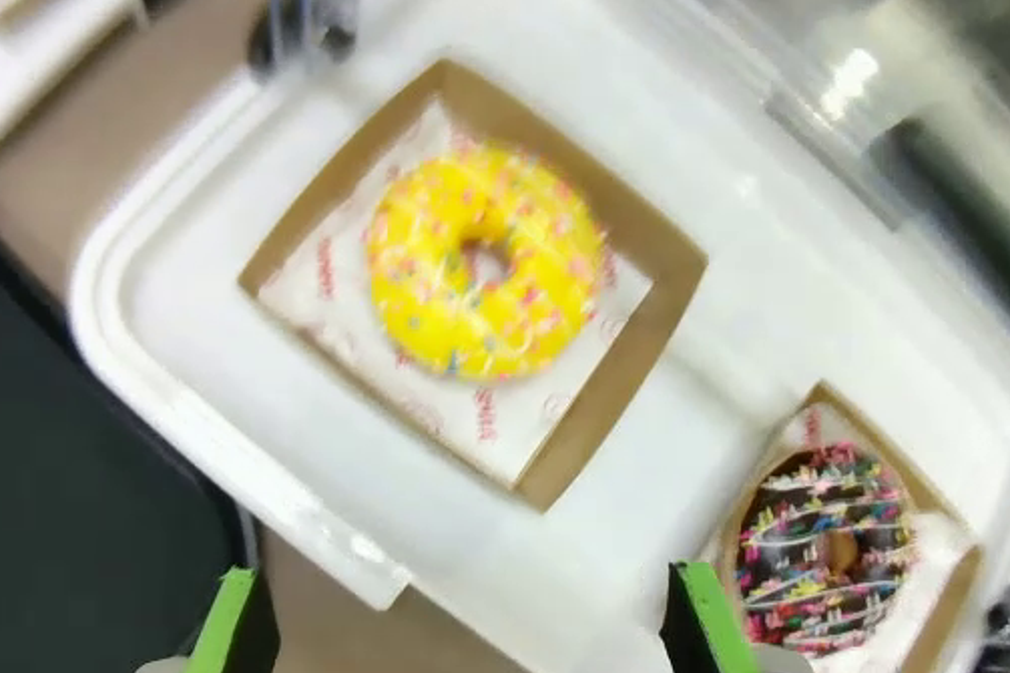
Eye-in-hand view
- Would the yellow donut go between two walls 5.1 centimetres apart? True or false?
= false
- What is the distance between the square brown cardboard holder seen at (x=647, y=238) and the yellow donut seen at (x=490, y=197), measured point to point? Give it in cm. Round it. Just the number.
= 7
